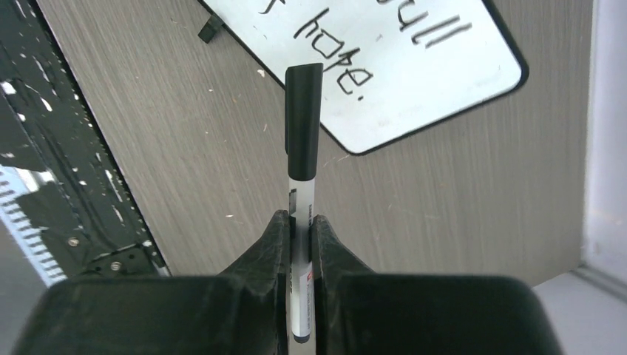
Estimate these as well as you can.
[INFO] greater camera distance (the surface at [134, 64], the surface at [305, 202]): surface at [134, 64]
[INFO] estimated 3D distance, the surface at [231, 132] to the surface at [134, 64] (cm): 12.6
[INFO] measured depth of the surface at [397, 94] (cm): 32.2
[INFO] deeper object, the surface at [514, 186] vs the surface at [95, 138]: surface at [514, 186]
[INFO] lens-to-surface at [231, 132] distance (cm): 39.2
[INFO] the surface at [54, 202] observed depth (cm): 35.9
